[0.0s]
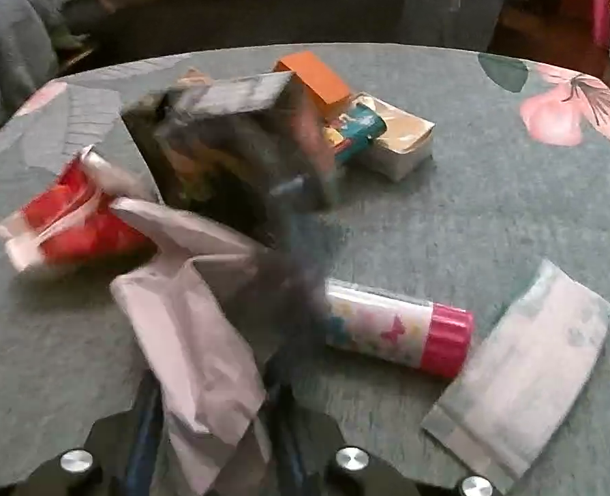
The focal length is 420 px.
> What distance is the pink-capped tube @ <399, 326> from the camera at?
13.3 cm
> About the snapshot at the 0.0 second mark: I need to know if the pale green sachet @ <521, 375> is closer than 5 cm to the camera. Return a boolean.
false
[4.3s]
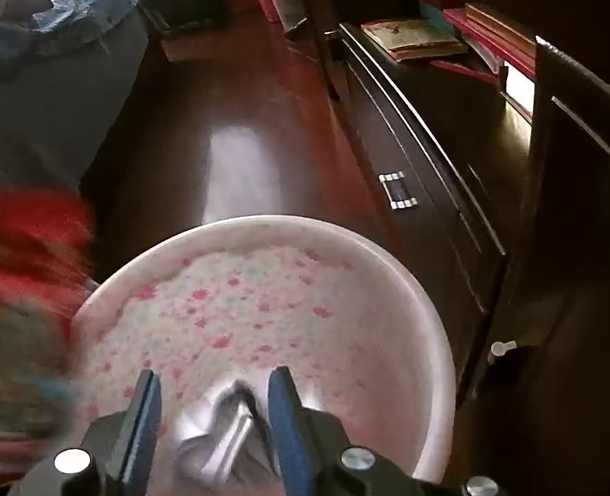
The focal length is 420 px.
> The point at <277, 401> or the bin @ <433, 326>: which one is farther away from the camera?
the bin @ <433, 326>
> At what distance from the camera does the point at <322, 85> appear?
140.3 cm
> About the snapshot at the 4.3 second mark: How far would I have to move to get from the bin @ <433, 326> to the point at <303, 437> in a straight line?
11.1 cm
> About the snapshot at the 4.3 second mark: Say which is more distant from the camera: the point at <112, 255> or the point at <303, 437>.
the point at <112, 255>
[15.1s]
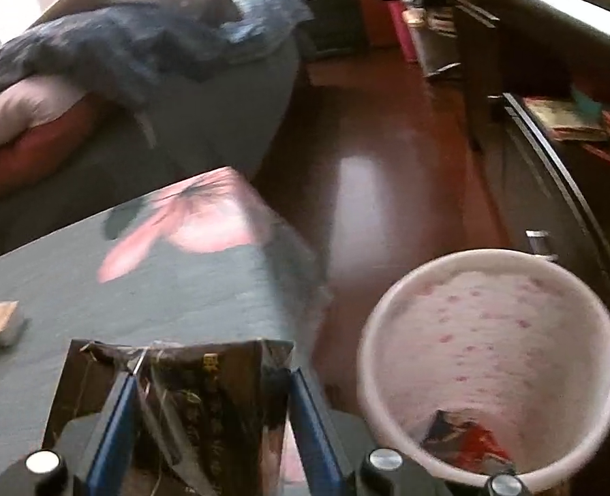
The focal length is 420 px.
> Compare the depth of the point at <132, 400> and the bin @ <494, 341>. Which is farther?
the bin @ <494, 341>
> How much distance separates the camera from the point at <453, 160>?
136.3 cm
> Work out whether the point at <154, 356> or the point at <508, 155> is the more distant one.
the point at <508, 155>
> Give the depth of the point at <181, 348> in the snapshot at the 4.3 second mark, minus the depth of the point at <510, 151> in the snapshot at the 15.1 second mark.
-55.1 cm
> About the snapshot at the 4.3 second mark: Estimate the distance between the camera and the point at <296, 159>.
111.7 cm
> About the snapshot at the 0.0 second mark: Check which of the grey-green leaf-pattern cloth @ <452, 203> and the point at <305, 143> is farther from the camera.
the grey-green leaf-pattern cloth @ <452, 203>
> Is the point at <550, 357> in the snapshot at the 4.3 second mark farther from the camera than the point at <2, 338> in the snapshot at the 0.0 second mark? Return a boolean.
true
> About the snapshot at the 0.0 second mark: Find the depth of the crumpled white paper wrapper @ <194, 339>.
10.7 cm
